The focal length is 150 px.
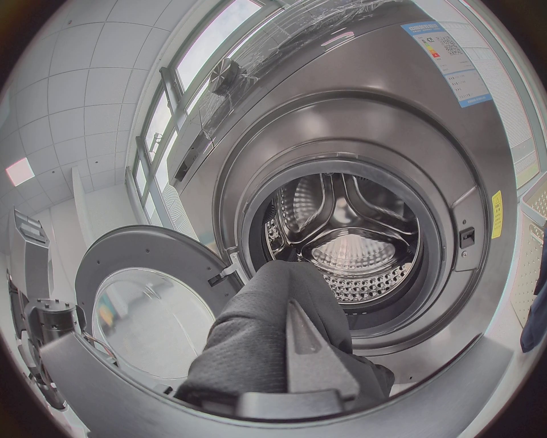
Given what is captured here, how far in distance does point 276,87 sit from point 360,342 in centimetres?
43.8

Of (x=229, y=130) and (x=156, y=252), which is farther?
(x=156, y=252)

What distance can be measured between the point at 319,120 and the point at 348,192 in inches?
12.32

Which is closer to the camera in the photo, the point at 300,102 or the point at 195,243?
the point at 300,102

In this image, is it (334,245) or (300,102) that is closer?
(300,102)

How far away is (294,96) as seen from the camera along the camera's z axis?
0.460ft

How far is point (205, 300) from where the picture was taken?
262 millimetres

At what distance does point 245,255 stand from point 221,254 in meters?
0.079

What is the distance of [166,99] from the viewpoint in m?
1.235

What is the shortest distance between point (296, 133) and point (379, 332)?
1.100 ft

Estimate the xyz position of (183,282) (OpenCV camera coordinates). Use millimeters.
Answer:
(-179, 126, 252)

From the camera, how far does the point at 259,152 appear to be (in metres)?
0.197

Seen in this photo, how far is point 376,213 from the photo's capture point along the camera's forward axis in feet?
1.255

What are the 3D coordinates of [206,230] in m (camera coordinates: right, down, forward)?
(-0.158, 0.027, 0.328)

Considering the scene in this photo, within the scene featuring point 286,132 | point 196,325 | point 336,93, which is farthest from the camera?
point 196,325

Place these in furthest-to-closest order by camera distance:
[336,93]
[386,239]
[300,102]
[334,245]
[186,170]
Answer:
[334,245] → [386,239] → [186,170] → [300,102] → [336,93]

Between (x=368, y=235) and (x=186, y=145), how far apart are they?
21.26 inches

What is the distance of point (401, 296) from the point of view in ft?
0.616

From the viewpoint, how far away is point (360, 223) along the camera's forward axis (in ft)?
1.368

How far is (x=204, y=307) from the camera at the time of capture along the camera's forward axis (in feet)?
0.849

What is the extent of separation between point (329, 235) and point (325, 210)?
9.2 cm

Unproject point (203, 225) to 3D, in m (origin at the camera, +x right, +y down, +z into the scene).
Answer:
(-0.166, 0.017, 0.329)

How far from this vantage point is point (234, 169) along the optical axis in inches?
8.91
